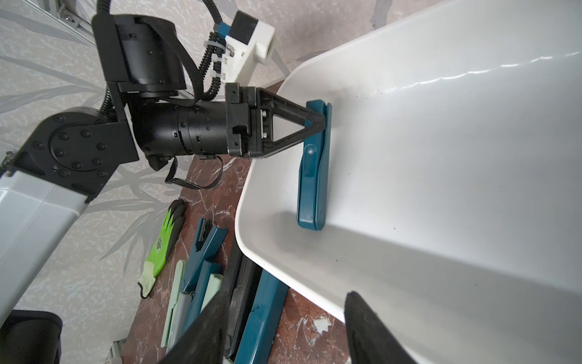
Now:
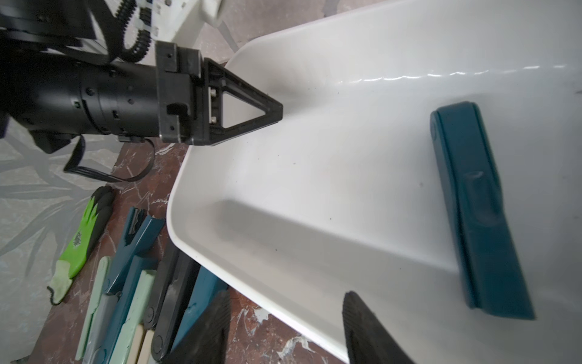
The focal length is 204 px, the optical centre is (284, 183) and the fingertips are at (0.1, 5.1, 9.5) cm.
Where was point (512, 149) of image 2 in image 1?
out of view
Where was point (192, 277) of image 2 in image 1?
[254, 283]
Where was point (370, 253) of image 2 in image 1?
[444, 265]
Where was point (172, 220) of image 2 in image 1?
[238, 230]
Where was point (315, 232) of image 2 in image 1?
[377, 242]
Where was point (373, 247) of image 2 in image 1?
[447, 258]
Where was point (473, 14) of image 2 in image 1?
out of view
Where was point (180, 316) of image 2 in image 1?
[245, 318]
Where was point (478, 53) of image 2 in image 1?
out of view
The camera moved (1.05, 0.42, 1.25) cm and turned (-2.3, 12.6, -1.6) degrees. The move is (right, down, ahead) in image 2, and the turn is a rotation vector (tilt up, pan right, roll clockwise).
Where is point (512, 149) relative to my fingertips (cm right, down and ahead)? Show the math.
In image 1: out of view, so can't triangulate
Estimated depth: about 16.0 cm
Right of the camera: about 17.9 cm
Down from the camera: about -2.4 cm
Offset = (right, down, depth) - fingertips = (17.9, -2.4, 16.0) - (0.1, 5.1, 9.5) = (17.8, -7.5, 6.5) cm
Between the fingers? no
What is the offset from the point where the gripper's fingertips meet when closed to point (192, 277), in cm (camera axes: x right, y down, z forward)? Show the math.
In image 1: (254, 283)
Lens distortion: small, but non-square pixels can throw off triangulation
Estimated depth: about 26.0 cm
Right of the camera: about -11.7 cm
Down from the camera: about 11.1 cm
Offset = (right, down, depth) - fingertips = (-11.7, 11.1, 26.0) - (0.1, 5.1, 9.5) = (-11.8, 6.0, 16.5) cm
Between the fingers? no
